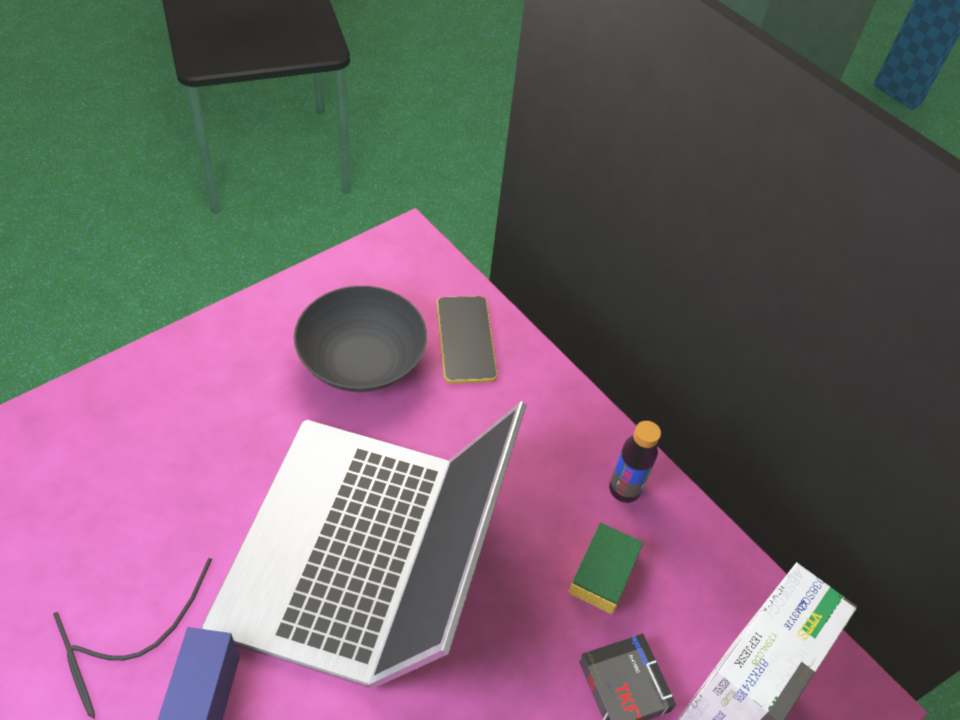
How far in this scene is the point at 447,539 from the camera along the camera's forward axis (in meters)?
1.046

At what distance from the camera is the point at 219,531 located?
114.0cm

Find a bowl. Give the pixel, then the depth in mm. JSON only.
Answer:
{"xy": [360, 338], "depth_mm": 1335}

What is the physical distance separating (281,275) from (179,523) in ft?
1.390

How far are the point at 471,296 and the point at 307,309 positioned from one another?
0.250 meters

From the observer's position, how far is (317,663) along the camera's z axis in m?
1.039

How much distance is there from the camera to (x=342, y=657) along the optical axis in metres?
1.046

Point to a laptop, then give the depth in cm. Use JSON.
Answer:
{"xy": [363, 552], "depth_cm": 112.4}

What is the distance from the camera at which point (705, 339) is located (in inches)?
54.84

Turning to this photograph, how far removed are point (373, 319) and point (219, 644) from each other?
52.1 centimetres

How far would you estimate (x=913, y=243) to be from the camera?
1.029 metres

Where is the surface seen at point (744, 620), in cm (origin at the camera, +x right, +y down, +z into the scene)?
(31.9, 31.4, 112.3)

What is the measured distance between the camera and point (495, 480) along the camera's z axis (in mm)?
1006

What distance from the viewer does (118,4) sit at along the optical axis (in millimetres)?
3250

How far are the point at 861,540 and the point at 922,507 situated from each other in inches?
5.60

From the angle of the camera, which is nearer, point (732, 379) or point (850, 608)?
point (850, 608)

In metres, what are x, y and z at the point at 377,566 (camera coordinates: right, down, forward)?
(-0.123, 0.247, 1.114)

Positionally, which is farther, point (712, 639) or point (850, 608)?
point (712, 639)

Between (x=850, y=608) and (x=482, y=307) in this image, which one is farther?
(x=482, y=307)
